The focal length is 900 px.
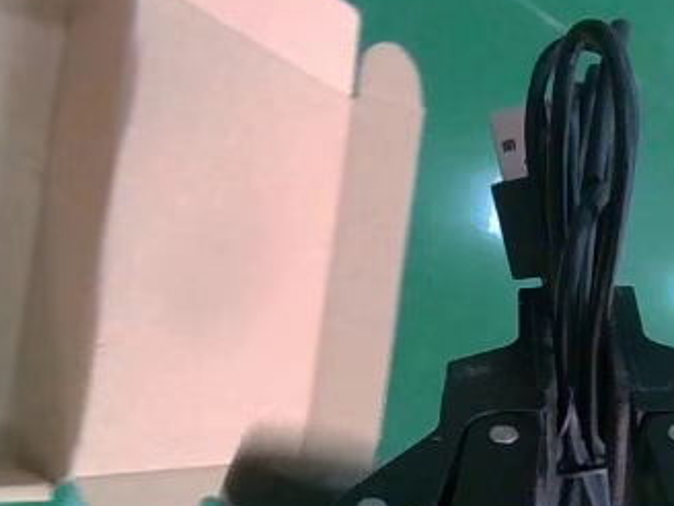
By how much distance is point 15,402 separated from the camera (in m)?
0.423

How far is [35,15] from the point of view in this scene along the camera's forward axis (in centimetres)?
43.0

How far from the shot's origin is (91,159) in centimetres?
42.3

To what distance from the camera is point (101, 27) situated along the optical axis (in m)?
0.430

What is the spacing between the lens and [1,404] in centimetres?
41.9
